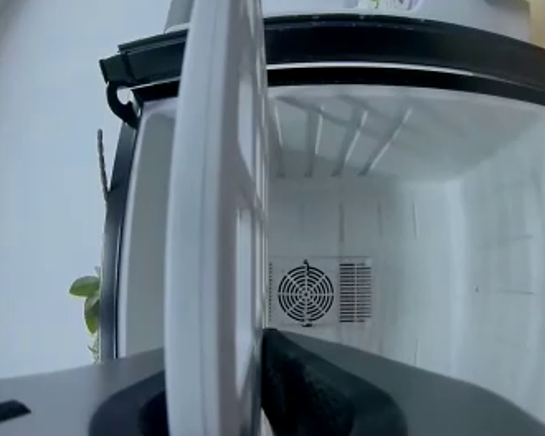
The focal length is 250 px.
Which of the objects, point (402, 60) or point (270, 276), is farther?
point (270, 276)

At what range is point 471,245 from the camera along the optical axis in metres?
0.335

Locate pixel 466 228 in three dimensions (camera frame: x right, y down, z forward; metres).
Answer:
(0.312, 0.018, 0.348)

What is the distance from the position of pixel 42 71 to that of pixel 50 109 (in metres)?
0.299

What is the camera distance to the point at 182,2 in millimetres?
850

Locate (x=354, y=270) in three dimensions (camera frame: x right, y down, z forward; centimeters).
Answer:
(12.8, 8.1, 37.7)

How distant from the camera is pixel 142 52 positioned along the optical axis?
169mm

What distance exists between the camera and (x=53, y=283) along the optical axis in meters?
0.731

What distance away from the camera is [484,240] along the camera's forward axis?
307mm

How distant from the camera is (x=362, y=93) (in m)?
0.194

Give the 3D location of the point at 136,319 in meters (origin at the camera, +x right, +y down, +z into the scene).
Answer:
(-0.118, 0.090, 0.192)

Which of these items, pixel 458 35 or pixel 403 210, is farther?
pixel 403 210

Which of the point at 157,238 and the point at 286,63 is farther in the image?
the point at 157,238

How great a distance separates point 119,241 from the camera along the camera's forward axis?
190 millimetres

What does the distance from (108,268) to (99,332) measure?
0.189 feet

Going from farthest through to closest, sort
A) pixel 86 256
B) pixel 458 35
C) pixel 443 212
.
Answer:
pixel 86 256 > pixel 443 212 > pixel 458 35

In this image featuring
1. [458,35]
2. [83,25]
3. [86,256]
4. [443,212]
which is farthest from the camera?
[83,25]

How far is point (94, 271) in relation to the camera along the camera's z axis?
73.0 cm

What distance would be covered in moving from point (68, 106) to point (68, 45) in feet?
1.326

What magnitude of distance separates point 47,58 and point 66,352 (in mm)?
1379

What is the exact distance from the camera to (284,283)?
379 millimetres

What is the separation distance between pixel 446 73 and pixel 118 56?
0.291m

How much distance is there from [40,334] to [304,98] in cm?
122.1
